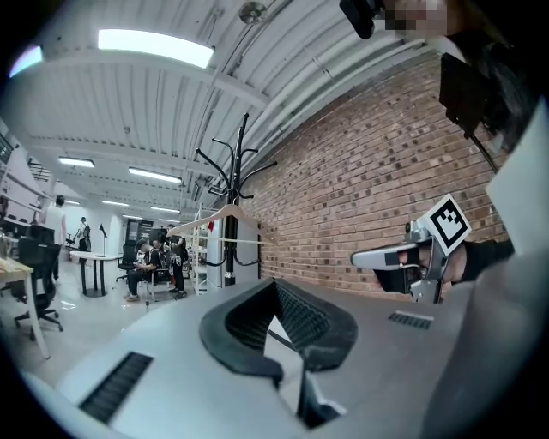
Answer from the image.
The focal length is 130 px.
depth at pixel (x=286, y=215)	146.1 centimeters
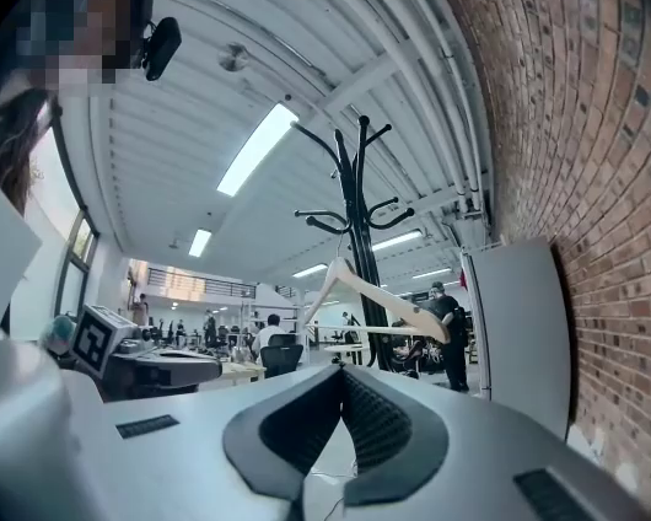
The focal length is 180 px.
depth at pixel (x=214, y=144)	170.7 centimeters
